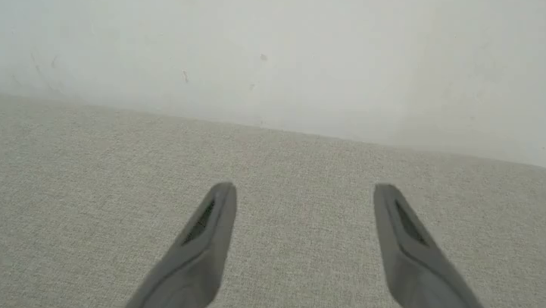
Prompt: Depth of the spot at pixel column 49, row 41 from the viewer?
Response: Somewhere near 62.4 cm.

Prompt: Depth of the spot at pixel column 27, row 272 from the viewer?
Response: Somewhere near 26.6 cm.

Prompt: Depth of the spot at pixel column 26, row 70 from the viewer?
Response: Somewhere near 66.7 cm.

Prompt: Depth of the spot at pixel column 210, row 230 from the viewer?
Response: Somewhere near 9.5 cm.

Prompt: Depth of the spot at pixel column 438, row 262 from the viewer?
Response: Somewhere near 7.6 cm.

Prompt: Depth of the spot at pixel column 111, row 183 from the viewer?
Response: Somewhere near 34.9 cm.

